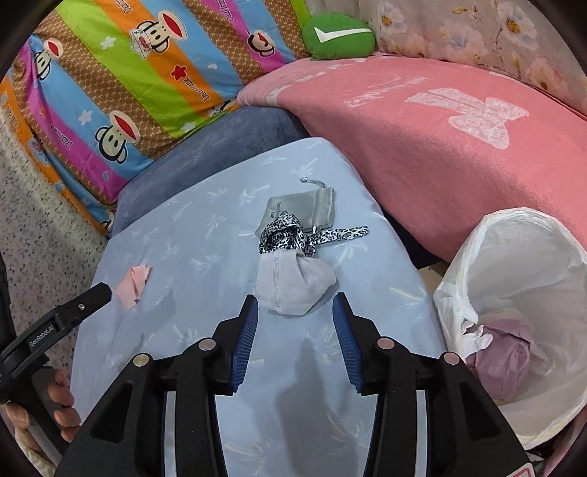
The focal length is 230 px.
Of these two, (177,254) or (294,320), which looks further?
(177,254)

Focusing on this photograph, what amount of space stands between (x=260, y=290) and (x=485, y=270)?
0.924 feet

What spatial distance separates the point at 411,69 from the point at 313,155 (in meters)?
0.515

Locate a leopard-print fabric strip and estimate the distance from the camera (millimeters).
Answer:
[289, 235], 238 millimeters

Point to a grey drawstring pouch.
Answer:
(312, 205)

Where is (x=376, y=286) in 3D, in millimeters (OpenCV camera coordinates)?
(76, 37, 200)

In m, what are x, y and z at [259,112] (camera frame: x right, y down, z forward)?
(-0.125, -0.466, 0.687)

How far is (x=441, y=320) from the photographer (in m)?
0.150

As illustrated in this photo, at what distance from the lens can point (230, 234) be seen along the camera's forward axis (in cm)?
31.3

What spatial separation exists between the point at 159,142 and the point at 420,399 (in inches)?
42.35

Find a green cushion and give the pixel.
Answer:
(338, 35)

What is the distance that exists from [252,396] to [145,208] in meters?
0.606

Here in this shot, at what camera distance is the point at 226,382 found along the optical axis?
0.065m

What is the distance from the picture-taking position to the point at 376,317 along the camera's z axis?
0.598 feet

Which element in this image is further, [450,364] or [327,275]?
[327,275]

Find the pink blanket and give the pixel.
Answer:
(440, 139)

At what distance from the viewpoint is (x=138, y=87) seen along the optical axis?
0.545m

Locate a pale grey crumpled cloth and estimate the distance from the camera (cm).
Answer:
(293, 282), 19.0 cm

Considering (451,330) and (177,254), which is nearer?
(451,330)

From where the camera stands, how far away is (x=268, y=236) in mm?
247

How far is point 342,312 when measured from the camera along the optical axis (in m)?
0.104

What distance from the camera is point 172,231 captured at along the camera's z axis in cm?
37.6
